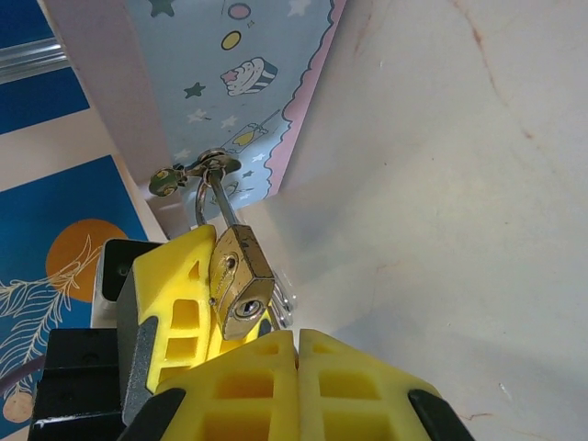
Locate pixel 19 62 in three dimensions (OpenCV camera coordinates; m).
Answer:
(-0.531, -0.309, 0.697)

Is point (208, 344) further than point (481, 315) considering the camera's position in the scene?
Yes

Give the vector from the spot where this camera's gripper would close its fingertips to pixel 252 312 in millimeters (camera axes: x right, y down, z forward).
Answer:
(-14, -3, 25)

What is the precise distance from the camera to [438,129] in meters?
0.094

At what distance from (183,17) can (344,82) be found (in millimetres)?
59

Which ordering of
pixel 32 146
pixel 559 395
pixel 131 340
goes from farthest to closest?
pixel 32 146, pixel 131 340, pixel 559 395

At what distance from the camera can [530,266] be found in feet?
0.282

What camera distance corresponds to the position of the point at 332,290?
0.743 feet

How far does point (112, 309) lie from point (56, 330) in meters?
0.037

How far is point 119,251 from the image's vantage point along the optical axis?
0.701 ft

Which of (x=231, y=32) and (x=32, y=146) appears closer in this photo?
(x=231, y=32)

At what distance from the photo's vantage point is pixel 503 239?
9.0 centimetres

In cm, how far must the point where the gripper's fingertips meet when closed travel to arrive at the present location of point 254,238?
4.3

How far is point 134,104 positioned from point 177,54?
21 mm

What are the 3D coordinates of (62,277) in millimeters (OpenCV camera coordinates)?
(-437, 109, 679)

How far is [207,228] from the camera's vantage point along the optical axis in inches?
5.32

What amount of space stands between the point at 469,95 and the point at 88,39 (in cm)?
8.6

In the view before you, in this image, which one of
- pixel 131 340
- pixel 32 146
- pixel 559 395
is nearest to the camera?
pixel 559 395

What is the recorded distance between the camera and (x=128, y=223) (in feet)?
2.375

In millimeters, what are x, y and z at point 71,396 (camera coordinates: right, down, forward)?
(-88, 70, 143)

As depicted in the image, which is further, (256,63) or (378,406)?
(256,63)

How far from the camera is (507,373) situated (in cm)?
10.9

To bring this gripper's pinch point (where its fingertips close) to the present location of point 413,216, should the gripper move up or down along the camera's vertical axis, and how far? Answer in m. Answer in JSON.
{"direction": "up", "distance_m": 0.035}

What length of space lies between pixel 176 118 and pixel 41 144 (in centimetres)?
75.4

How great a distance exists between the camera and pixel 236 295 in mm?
112

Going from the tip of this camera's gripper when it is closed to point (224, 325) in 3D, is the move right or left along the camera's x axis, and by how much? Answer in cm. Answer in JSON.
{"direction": "left", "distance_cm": 2.3}

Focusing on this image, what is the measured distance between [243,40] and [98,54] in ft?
0.122
